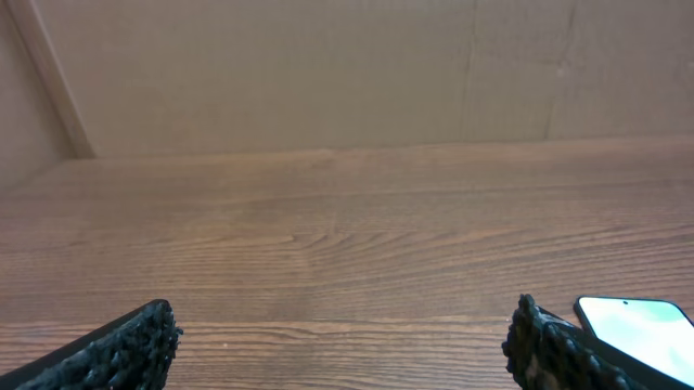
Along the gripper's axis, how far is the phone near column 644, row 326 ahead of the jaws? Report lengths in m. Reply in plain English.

In the gripper's forward direction, the gap from the tips to the phone near column 644, row 326 measures 0.12 m.

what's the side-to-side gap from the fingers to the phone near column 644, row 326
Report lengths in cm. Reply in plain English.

I need to move sideways to line up with the phone near column 644, row 326, and the move is 23 cm to the right.

